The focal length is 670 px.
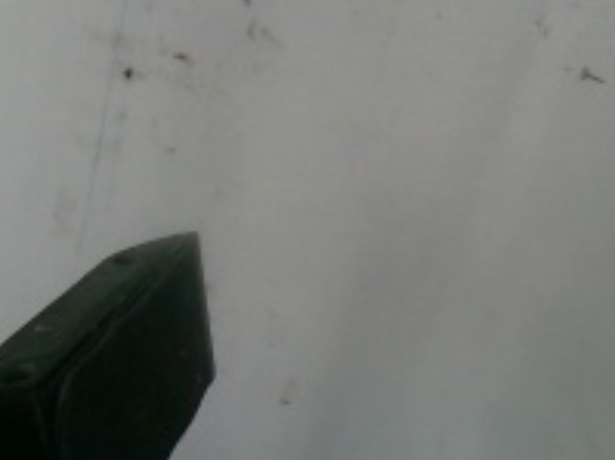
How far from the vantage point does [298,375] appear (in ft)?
0.748

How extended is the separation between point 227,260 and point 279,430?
62mm

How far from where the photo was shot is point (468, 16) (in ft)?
0.623

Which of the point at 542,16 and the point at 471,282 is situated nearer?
the point at 542,16

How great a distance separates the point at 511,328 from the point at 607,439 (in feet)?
0.179

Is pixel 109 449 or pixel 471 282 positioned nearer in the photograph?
pixel 109 449

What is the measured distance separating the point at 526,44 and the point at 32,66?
0.146 m

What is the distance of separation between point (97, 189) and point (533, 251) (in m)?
0.137

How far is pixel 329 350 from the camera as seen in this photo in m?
0.224

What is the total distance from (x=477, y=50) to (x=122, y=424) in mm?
153

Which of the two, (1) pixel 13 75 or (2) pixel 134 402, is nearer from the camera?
(2) pixel 134 402

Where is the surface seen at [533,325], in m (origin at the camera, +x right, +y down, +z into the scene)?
(0.074, 0.031, 0.211)

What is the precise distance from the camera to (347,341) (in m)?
0.222

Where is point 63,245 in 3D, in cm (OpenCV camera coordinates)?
(-7.6, 0.5, 22.8)

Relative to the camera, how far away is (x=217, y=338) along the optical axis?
22.8cm

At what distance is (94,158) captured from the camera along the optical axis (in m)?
0.218

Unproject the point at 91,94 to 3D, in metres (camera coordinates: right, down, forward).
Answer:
(-0.063, -0.041, 0.213)

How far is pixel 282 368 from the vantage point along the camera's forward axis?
0.228m

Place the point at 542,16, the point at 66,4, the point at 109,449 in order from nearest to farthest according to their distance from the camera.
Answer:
the point at 109,449
the point at 542,16
the point at 66,4

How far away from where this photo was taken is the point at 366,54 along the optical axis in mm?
197

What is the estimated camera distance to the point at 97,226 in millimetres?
224

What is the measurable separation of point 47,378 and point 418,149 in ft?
0.501

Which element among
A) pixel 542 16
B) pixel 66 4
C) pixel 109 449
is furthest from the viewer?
pixel 66 4
